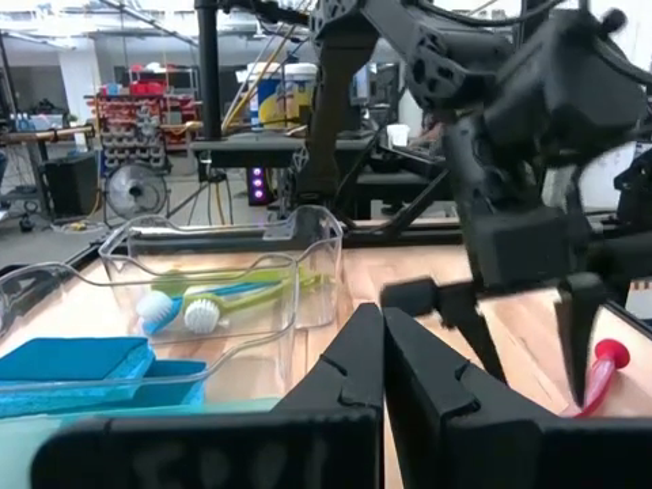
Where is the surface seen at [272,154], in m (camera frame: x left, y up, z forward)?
(0.132, 0.224, 1.097)

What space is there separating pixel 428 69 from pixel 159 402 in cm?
31.6

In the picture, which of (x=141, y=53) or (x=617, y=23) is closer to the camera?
(x=617, y=23)

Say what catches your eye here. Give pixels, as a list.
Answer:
- clear trays (220, 277)

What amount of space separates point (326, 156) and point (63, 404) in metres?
0.473

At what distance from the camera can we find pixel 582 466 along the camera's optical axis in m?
0.036

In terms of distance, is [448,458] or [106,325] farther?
[106,325]

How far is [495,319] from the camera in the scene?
0.531 meters

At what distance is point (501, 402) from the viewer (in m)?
0.060

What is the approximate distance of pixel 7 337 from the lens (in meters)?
0.499

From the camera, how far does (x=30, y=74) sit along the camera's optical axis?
4.258 meters

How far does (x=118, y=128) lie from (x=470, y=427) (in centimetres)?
421.0

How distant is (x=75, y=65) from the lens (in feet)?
14.051

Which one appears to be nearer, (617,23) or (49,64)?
(617,23)

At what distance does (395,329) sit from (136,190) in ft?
13.195

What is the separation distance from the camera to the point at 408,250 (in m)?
0.762

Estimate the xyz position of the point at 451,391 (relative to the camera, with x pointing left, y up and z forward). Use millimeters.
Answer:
(-19, -22, 64)

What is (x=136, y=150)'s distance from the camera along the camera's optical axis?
12.406ft
